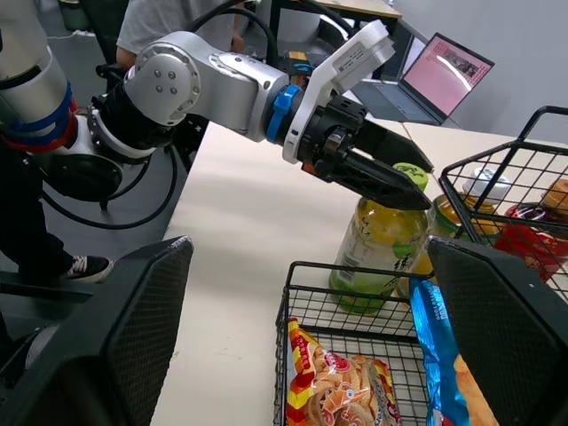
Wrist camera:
Along the viewing direction, how far away is the point at (520, 141)?
[A] 4 cm [B] 2 cm [C] 9 cm [D] 20 cm
=> D
Work out how far the point at (520, 141) is from the point at (378, 193).
[A] 9 cm [B] 14 cm
=> A
Could you figure out which of the point at (378, 193) and the point at (295, 233) is farther away?
[A] the point at (378, 193) [B] the point at (295, 233)
=> B
